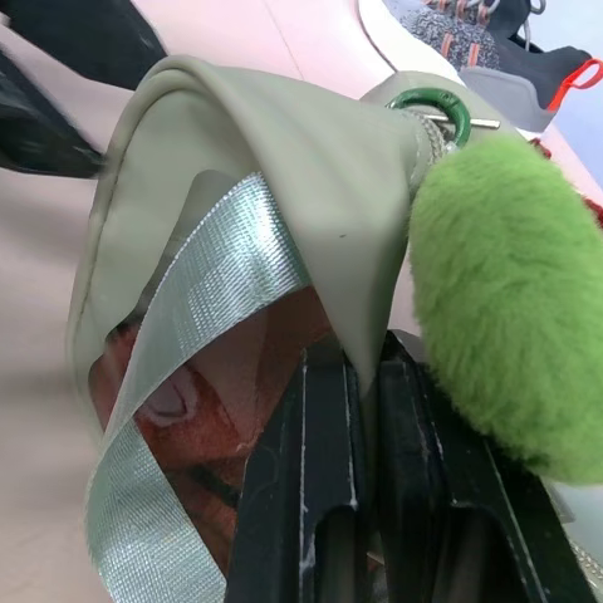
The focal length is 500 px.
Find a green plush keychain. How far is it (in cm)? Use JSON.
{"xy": [534, 329], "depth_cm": 5.6}
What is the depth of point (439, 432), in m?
0.063
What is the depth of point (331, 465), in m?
0.060
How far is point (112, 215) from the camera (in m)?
0.128
